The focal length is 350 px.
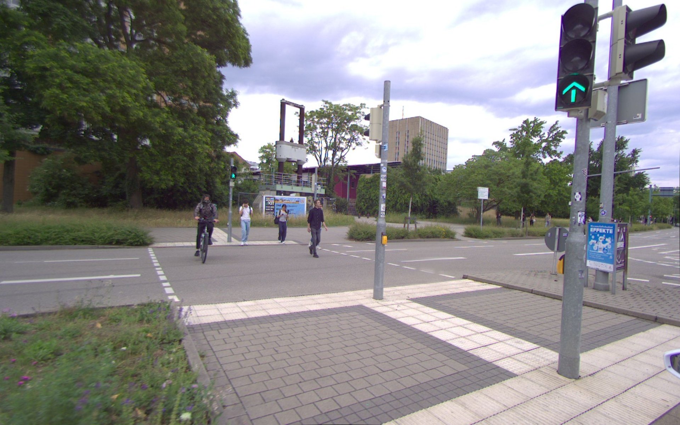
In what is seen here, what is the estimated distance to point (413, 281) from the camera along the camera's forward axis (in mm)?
7628

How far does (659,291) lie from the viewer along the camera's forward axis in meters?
6.73

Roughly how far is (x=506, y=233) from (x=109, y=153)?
82.9 ft

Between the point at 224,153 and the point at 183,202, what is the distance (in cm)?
721

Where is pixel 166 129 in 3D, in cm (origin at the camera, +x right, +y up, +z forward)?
(-931, 435, 1846)

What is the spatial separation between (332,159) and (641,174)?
6556 cm

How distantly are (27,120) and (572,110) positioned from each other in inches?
814

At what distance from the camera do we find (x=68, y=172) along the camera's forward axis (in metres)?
27.4

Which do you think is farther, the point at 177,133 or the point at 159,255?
the point at 177,133

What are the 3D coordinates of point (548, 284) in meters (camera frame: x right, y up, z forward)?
(4.24, -1.38, 7.19)

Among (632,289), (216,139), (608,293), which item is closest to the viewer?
(608,293)

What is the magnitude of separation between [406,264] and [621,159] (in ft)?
289

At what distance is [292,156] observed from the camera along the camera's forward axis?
34.0 meters

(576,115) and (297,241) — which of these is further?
(297,241)

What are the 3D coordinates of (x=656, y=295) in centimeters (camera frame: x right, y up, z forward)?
(577, -142, 641)

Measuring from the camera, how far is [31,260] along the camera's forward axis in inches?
360

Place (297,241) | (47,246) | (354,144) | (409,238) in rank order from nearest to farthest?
(47,246), (297,241), (409,238), (354,144)

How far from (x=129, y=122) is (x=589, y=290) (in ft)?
65.1

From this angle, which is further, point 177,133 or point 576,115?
point 177,133

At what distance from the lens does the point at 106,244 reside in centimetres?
1259

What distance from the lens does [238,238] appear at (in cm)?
1607

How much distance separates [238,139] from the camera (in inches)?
953

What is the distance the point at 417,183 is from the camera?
19785mm
